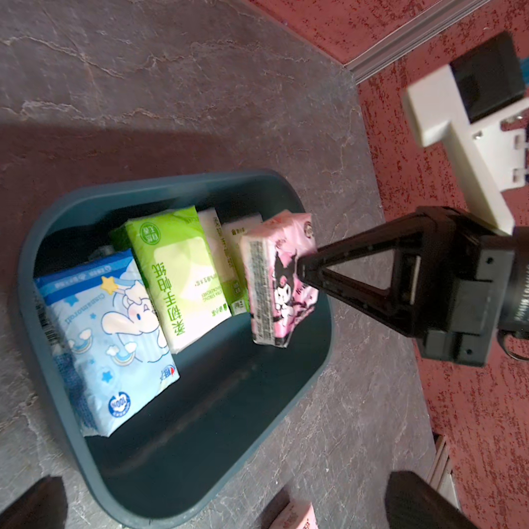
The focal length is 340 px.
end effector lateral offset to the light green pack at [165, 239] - Left 3.5 centimeters.
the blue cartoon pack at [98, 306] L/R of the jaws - Left.
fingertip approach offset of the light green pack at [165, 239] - 12.7 centimeters.
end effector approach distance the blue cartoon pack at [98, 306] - 7.8 centimeters.
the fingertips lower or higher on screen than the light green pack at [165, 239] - Lower.
